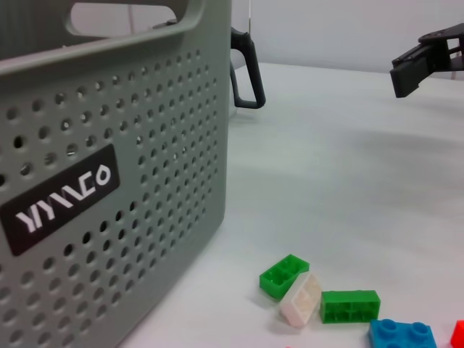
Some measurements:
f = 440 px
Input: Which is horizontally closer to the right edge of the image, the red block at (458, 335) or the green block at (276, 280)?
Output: The red block.
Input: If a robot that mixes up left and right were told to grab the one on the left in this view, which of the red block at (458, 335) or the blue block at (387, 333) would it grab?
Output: The red block.
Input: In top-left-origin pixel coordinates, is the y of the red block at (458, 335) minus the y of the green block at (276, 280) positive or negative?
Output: Positive.
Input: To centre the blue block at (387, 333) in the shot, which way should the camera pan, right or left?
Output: Right.
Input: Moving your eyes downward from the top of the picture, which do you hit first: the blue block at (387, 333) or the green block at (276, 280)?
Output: The green block.
